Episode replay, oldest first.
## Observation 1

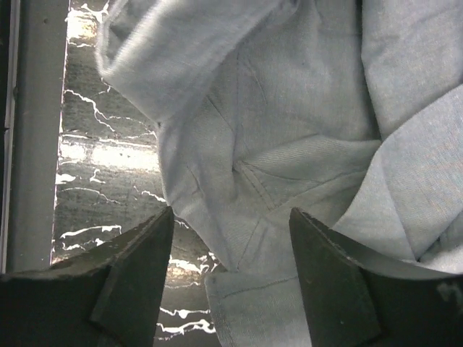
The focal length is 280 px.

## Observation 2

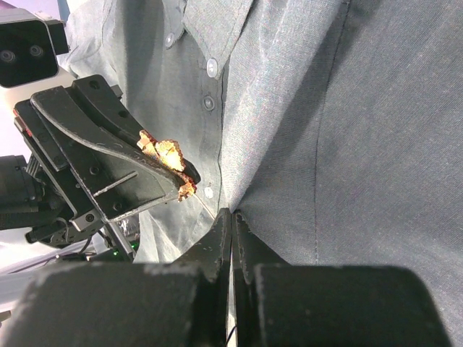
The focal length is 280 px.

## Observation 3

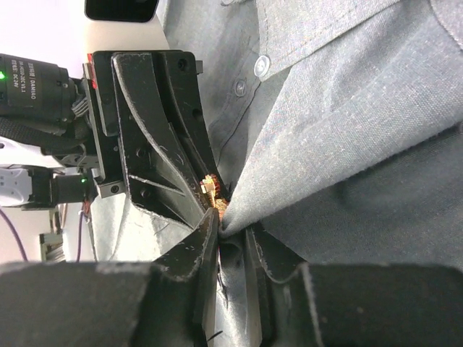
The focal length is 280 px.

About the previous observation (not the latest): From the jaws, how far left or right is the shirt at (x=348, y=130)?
My estimate is 6.1 centimeters to the right.
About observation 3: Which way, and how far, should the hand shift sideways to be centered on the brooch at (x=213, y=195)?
Just about 0.9 centimeters to the left.
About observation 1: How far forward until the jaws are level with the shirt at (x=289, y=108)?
Estimated 8.9 centimeters.
